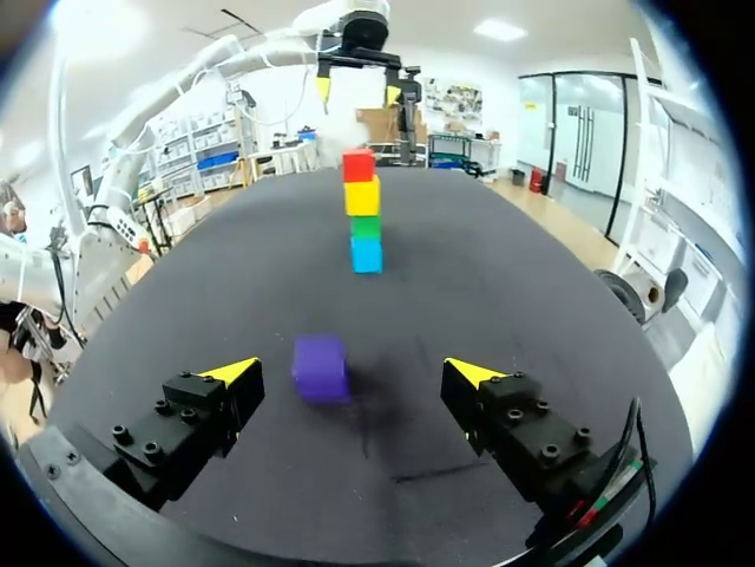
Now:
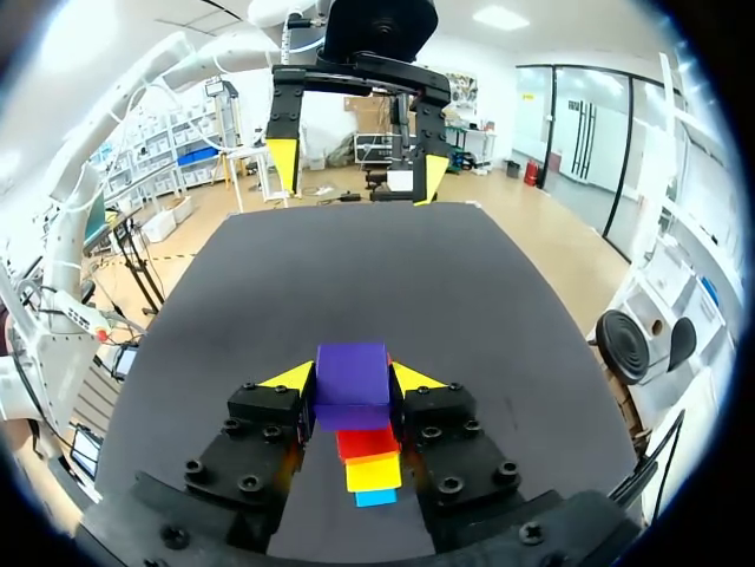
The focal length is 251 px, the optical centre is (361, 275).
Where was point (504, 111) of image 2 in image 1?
[508, 121]
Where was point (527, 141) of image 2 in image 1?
[531, 149]
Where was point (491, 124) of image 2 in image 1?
[496, 134]
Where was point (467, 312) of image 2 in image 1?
[440, 206]
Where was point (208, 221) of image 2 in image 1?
hidden
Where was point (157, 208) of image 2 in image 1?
[177, 206]
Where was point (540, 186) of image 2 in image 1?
[545, 192]
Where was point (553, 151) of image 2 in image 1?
[558, 160]
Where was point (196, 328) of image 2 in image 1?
[240, 217]
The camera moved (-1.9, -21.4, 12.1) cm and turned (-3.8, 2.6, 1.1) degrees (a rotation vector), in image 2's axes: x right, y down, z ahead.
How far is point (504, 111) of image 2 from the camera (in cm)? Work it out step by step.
Match in image 1: (508, 121)
Lens distortion: too large to triangulate
Depth by eye ≈ 332.8 cm
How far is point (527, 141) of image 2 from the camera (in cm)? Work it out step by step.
Match in image 1: (531, 149)
Lens distortion: too large to triangulate
Depth by eye ≈ 331.5 cm
